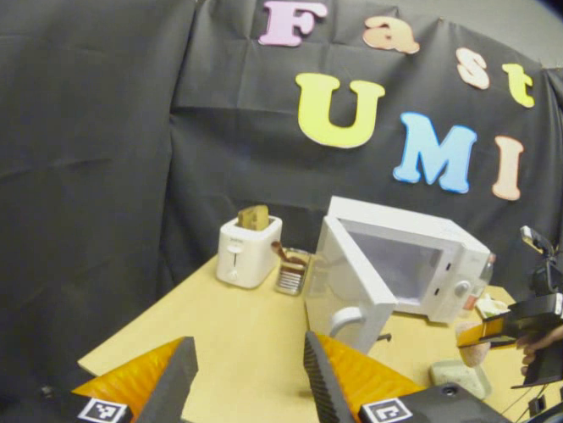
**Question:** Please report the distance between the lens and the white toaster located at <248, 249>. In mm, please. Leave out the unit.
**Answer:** 680

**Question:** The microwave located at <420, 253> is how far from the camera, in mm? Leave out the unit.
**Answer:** 674

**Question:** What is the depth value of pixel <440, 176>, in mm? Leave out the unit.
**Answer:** 982

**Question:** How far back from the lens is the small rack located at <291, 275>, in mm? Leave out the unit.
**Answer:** 705

